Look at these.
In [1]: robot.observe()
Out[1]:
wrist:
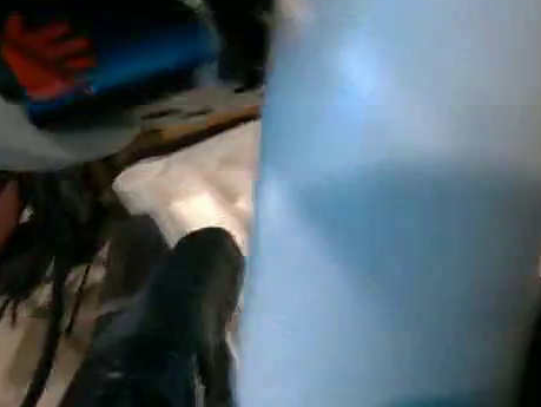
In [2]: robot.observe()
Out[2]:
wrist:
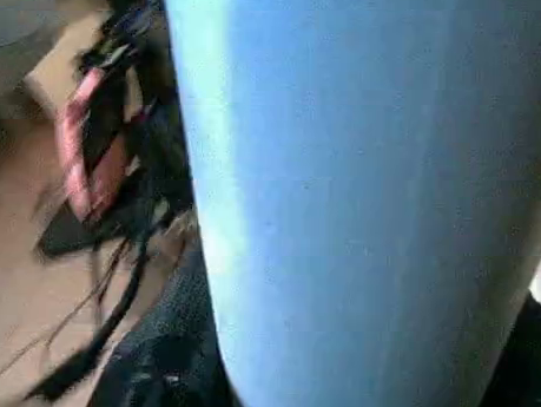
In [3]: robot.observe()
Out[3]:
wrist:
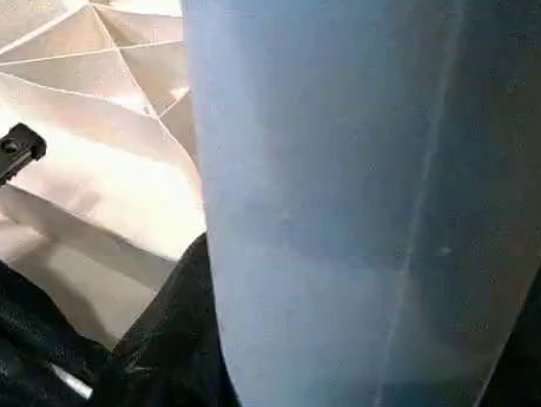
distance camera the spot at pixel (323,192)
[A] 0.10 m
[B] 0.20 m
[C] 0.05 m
[C]
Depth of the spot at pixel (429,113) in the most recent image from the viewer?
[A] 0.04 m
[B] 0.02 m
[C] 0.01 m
[A]
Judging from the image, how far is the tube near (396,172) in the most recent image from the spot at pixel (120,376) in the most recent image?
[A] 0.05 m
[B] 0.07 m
[A]
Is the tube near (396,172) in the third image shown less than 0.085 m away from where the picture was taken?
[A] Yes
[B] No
[A]
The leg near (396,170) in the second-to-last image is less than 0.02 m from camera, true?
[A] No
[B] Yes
[A]
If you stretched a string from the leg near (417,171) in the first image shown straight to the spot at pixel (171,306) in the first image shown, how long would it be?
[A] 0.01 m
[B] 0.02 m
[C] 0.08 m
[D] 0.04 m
[D]
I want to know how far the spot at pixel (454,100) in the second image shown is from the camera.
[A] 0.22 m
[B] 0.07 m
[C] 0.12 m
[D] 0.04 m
[D]
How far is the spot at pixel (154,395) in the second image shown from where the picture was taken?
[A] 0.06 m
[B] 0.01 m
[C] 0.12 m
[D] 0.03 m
[A]
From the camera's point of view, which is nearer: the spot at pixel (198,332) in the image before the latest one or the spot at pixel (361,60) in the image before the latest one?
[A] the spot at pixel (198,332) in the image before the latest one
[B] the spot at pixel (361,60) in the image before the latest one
[B]
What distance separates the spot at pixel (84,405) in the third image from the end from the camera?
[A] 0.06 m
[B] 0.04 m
[A]
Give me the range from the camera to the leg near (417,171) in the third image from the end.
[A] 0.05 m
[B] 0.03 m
[A]
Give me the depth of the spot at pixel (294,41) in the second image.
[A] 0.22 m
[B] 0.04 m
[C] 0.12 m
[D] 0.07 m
[B]
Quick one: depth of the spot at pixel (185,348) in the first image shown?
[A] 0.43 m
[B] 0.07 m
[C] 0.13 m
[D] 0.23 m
[B]
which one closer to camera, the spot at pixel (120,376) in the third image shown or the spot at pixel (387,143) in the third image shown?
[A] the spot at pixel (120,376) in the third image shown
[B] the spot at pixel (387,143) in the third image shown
[B]
